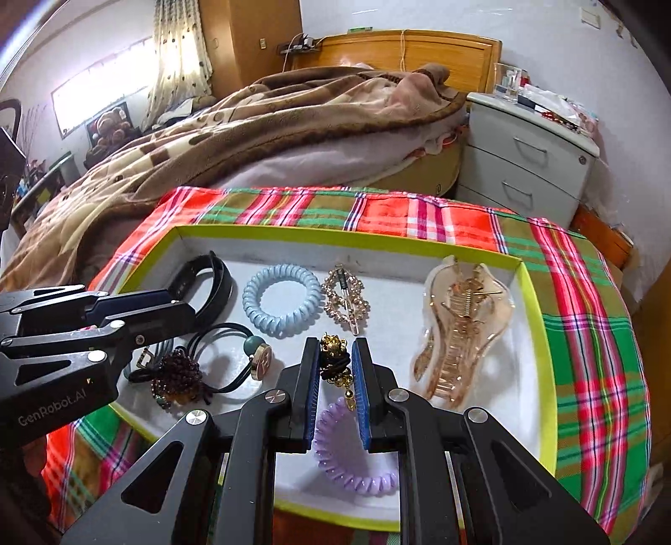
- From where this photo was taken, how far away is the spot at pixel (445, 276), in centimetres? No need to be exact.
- 12 centimetres
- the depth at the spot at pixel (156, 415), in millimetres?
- 115 millimetres
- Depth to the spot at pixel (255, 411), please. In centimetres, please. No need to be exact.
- 7 centimetres
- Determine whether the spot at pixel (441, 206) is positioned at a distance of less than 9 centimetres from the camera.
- no
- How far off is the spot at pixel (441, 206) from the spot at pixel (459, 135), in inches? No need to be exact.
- 25 inches
